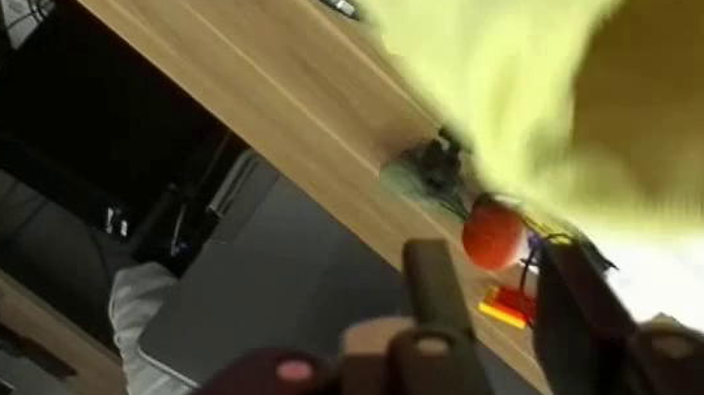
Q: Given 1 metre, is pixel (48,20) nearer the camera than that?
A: no
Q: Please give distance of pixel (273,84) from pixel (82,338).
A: roughly 183.5 centimetres
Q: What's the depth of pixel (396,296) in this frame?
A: roughly 156.5 centimetres
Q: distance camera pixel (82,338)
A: roughly 280.4 centimetres
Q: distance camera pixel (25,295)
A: roughly 271.0 centimetres
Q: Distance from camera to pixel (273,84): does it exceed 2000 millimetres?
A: no
